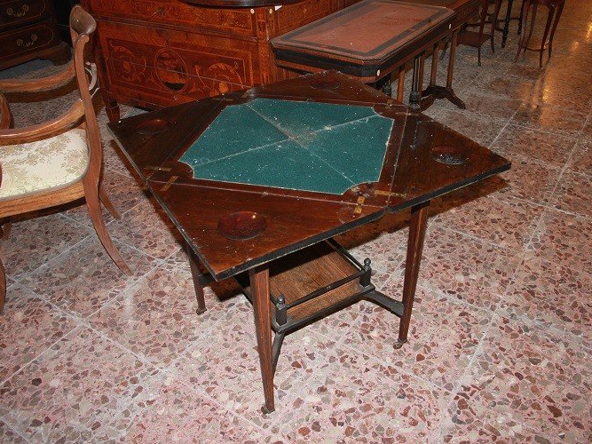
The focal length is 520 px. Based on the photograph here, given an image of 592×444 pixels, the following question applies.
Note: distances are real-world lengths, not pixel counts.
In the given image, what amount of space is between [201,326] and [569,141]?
109 inches

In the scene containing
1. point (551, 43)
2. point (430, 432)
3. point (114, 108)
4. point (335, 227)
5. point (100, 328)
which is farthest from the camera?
point (551, 43)

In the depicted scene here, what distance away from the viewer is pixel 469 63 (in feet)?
15.8

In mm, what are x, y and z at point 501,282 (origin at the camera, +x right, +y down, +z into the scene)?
(950, 281, 2379)

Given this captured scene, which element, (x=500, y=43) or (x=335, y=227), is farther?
(x=500, y=43)

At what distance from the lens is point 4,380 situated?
201 cm

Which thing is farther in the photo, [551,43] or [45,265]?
[551,43]

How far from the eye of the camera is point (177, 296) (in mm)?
2365

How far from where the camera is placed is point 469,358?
2.04 m

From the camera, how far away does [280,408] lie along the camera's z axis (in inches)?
74.0

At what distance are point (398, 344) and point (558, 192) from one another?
1.58 meters

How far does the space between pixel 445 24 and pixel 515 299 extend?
1.75 metres

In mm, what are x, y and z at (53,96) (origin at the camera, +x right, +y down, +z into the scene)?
(-2005, -1040, 4356)

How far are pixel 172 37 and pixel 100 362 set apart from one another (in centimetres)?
206

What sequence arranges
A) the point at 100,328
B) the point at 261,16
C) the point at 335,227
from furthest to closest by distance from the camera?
the point at 261,16, the point at 100,328, the point at 335,227

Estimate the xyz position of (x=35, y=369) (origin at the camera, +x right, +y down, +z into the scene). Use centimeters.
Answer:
(-101, 57, 204)

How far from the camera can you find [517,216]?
2.81 metres

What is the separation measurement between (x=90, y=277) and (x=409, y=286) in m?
1.50

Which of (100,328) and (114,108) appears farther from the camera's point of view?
(114,108)

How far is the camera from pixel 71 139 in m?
2.37

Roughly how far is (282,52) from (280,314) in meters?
1.59

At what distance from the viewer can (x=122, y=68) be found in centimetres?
360

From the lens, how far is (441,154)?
1.66 metres
